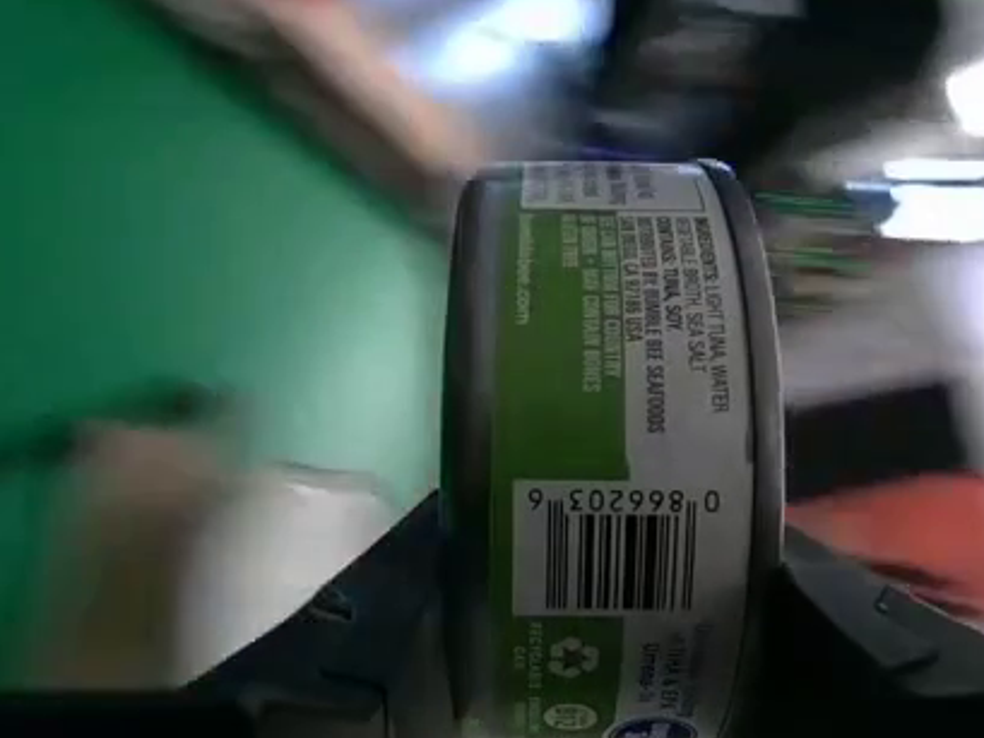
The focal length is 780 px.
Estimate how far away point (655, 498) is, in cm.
7.5
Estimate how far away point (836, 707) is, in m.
0.066
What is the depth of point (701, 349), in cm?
7.9
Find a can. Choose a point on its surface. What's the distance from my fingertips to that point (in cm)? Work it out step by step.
Where the fingertips would meet: pixel (600, 537), depth ≈ 10.9 cm
Can: pixel (612, 352), depth ≈ 7.9 cm
Forward = object depth − fingertip depth = 7.9 − 10.9 = -3.0 cm
Right of the fingertips ≈ -0.2 cm
Down from the fingertips ≈ -2.4 cm
Distance = √(forward² + right² + down²) = √((-3.0)² + (-0.2)² + (-2.4)²) = 3.8 cm
